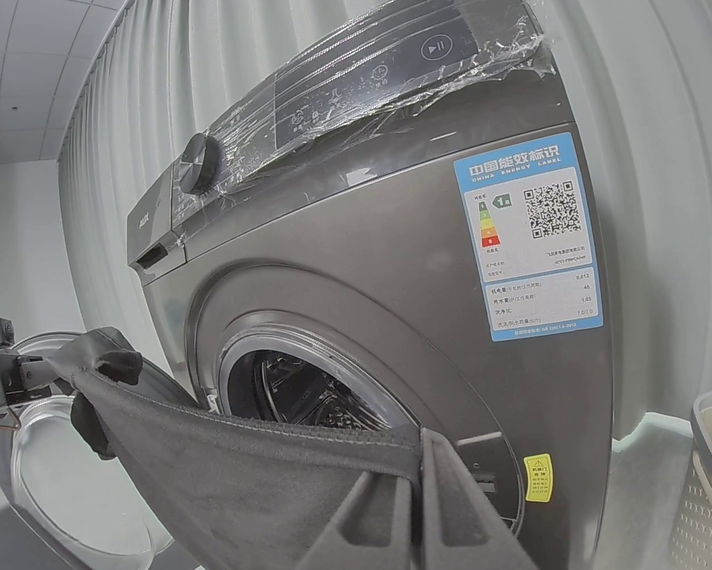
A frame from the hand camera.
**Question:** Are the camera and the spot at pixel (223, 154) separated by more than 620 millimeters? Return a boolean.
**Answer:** False

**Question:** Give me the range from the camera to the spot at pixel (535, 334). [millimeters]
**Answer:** I'd say 159 millimeters.

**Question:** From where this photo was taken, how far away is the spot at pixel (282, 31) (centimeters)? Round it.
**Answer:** The depth is 81 centimeters.

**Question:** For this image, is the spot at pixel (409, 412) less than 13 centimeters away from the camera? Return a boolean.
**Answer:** False

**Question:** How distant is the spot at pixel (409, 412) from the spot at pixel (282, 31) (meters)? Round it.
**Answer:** Around 1.16 meters, point to point.

